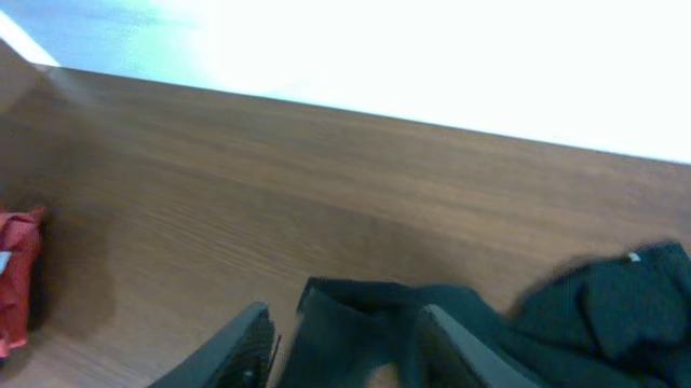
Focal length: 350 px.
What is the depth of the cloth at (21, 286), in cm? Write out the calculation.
True size: about 16.0 cm
Opposite edges: (21, 213), (21, 345)
Size in pixels = 345 - 213 = 132 px
Depth = focal length * true size / size in pixels = 350 * 16.0 / 132 = 42.4 cm
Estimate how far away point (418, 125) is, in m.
0.452
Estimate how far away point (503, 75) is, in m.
0.357
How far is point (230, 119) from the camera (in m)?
0.531
